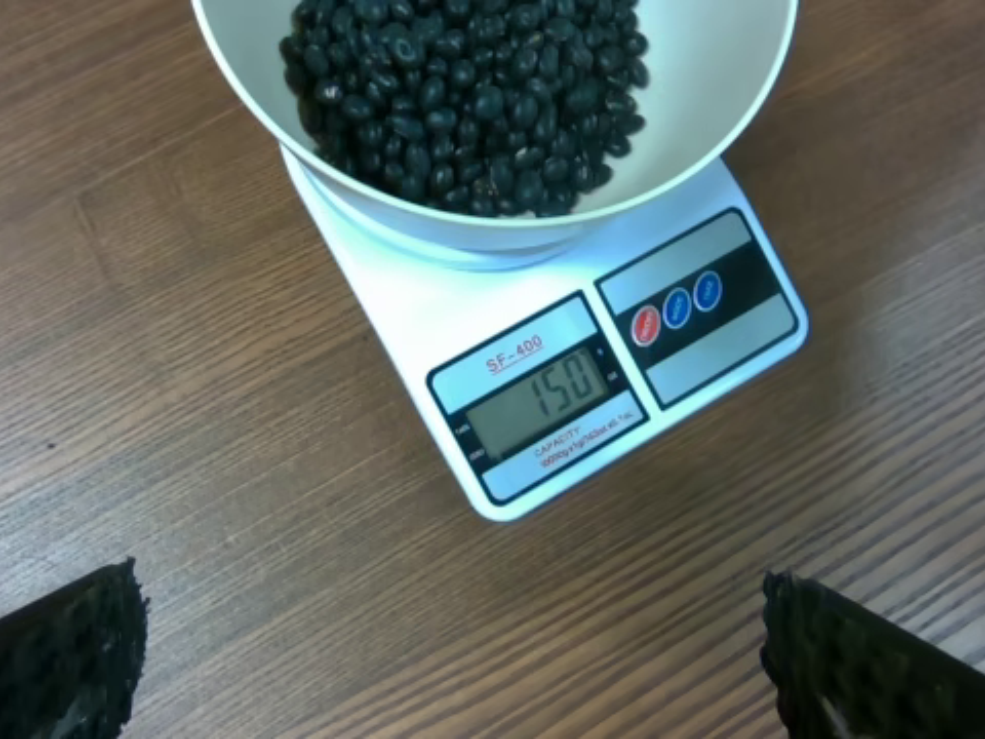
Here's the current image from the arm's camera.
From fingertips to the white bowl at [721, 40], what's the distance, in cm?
19.8cm

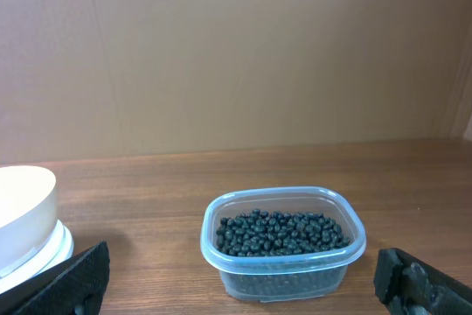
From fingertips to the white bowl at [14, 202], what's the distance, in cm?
40.7cm

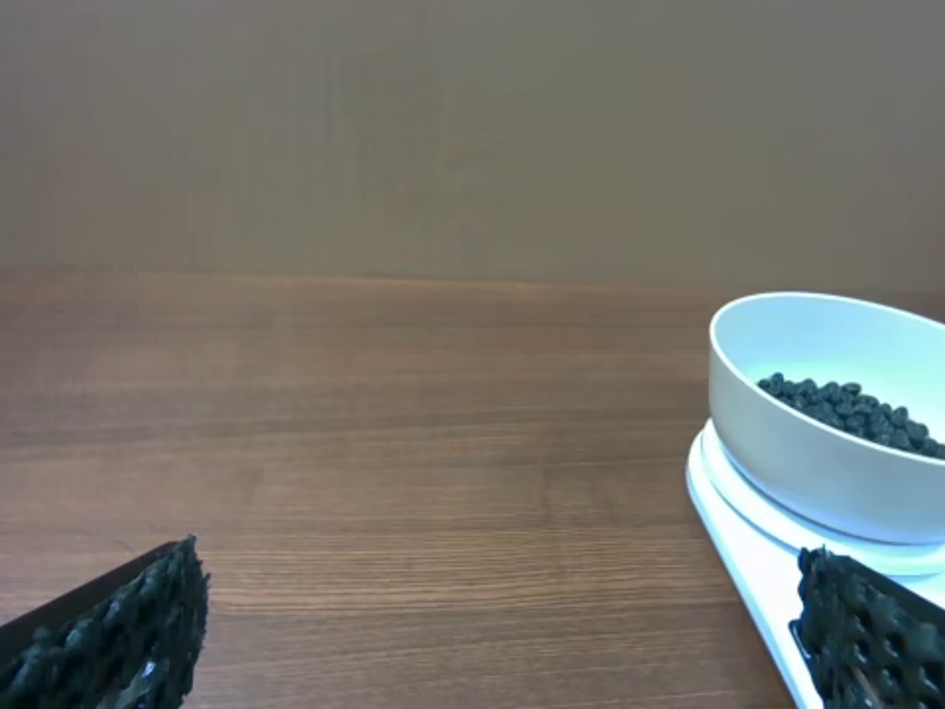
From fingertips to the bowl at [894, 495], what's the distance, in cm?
22.9cm

